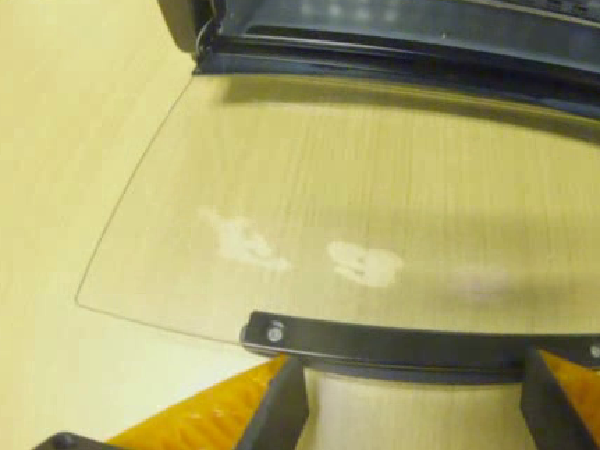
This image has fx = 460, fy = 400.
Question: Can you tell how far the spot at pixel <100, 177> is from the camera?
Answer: approx. 23.7 cm

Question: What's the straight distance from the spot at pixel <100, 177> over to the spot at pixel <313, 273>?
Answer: approx. 13.4 cm

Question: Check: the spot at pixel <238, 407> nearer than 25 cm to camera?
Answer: yep

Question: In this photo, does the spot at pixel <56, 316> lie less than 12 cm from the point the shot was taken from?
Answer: nope

